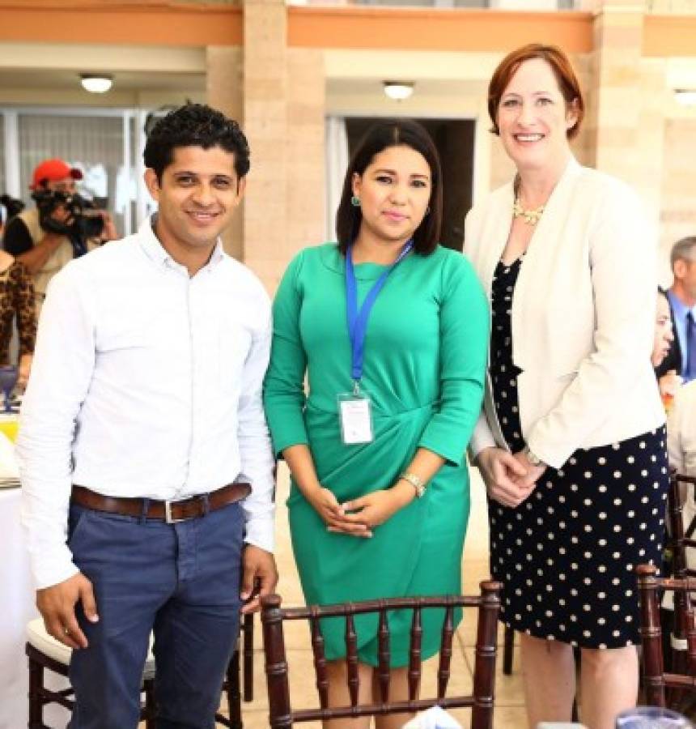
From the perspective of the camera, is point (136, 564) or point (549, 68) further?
point (549, 68)

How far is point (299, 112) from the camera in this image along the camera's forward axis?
28.6 ft

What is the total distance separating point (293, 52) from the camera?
8.63 metres

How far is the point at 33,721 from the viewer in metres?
2.42

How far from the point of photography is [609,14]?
860 centimetres

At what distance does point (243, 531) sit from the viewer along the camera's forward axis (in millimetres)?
1997

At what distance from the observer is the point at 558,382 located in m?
2.20

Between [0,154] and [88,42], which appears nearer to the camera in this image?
[88,42]

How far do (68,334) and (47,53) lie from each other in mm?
7753

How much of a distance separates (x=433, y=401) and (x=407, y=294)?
0.78ft

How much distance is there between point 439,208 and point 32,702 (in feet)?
5.00

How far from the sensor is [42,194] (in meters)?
5.50

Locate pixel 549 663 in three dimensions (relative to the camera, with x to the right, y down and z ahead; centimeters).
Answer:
(49, 73, 243)

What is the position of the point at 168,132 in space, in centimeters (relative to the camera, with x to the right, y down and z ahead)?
(-32, -42, 180)

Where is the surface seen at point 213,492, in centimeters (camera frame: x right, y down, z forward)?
(-26, 24, 191)

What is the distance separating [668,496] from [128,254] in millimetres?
1761

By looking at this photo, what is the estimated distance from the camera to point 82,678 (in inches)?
73.5

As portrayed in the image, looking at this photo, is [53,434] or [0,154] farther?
[0,154]

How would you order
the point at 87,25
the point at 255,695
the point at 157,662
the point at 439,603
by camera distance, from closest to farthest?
the point at 439,603
the point at 157,662
the point at 255,695
the point at 87,25

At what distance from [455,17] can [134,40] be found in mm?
2760

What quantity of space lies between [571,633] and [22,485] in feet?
4.19

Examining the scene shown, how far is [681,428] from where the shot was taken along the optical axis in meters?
3.12

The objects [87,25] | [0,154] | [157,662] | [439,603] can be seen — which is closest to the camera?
[439,603]
